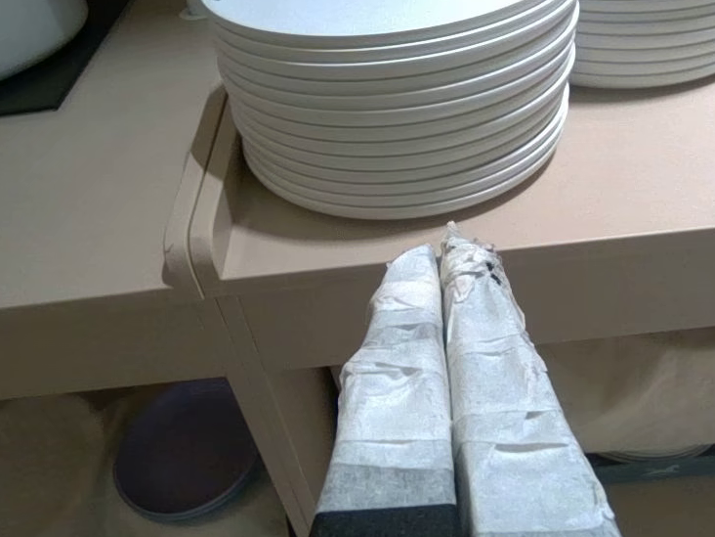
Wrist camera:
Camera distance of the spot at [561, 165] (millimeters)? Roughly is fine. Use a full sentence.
The spot at [561, 165] appears at a camera distance of 422 mm.

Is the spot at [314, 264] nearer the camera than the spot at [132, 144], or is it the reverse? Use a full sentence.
When the spot at [314, 264] and the spot at [132, 144] are compared by distance to the camera, the closer is the spot at [314, 264].

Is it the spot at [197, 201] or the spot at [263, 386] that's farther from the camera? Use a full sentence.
Comparing the spot at [263, 386] and the spot at [197, 201], the more distant object is the spot at [263, 386].

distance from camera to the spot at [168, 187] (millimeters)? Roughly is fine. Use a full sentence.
The spot at [168, 187] appears at a camera distance of 464 mm.

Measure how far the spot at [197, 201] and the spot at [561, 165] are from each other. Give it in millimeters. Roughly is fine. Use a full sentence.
The spot at [197, 201] and the spot at [561, 165] sit about 241 mm from each other.

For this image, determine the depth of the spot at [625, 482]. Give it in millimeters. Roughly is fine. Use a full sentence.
The distance between the camera and the spot at [625, 482] comes out to 734 mm.

